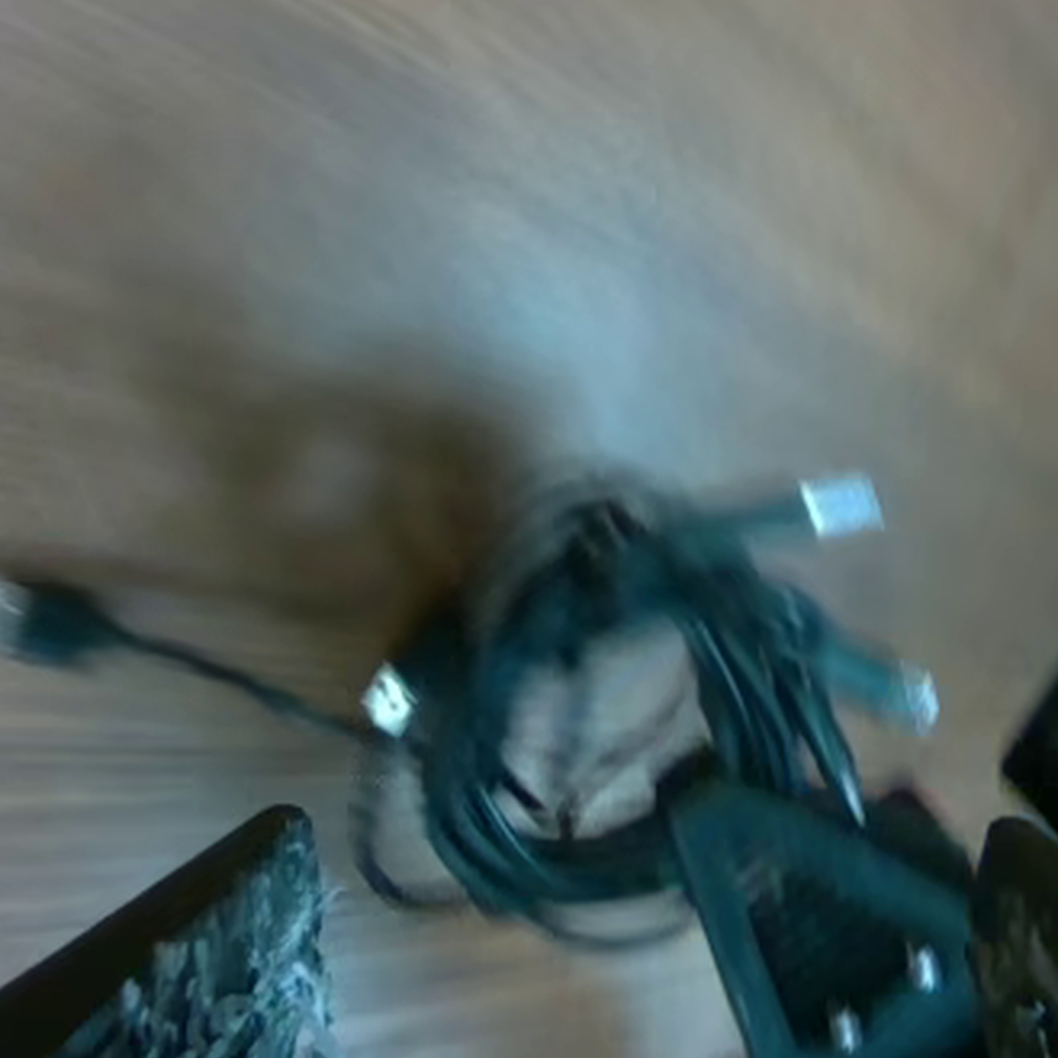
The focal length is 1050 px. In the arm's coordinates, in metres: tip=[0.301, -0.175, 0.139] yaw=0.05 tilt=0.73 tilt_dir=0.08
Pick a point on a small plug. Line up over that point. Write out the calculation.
Small plug: at (36, 622)
Going straight down, the gripper lands at: (116, 410)
Error right in the picture: about -0.022 m
Error up in the picture: about -0.039 m
Picture right, in the arm's axes = (cos(yaw), sin(yaw)) = (cos(0.05), sin(0.05)) = (0.999, 0.050)
Picture up, in the arm's axes = (-sin(yaw), cos(yaw)) = (-0.050, 0.999)
Move = error right * picture right + error up * picture up = -0.022 * (0.999, 0.050) + (-0.039) * (-0.050, 0.999) = (-0.020, -0.040) m
Goal = tip + move = (0.301, -0.175) + (-0.020, -0.040) = (0.281, -0.215) m
Length of the move = sqrt((-0.020)^2 + (-0.040)^2) = 0.045 m
Lined up already (within 0.02 m)? 0.045 >= 0.02, so no
